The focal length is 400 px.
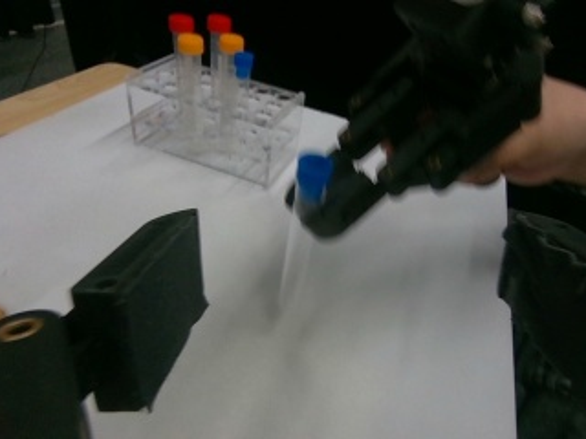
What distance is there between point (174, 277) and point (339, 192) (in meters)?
0.122

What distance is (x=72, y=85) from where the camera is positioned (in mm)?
549

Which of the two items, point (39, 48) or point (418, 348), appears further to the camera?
point (39, 48)

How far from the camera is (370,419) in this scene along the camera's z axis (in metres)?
0.235

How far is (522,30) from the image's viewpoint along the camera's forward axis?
166 mm

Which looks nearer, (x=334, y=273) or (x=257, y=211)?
(x=334, y=273)

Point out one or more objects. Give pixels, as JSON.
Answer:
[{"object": "blue-capped tube", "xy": [299, 231]}]

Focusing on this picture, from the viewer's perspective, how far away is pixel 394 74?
0.713 feet

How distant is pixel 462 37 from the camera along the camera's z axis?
0.549ft

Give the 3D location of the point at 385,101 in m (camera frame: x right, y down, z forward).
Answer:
(0.050, -0.064, 0.214)

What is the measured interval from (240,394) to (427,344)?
13.5cm

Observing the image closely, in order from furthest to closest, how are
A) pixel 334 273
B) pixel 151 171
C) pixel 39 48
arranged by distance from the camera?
1. pixel 39 48
2. pixel 151 171
3. pixel 334 273

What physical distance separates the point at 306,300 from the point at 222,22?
0.881 ft

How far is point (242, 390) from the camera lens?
0.788 ft

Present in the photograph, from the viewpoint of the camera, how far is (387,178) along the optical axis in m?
0.187

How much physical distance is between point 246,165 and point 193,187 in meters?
0.063

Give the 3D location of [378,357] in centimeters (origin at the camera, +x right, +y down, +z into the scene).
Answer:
(5.8, 9.4, 26.8)

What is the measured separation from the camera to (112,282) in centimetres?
7.3
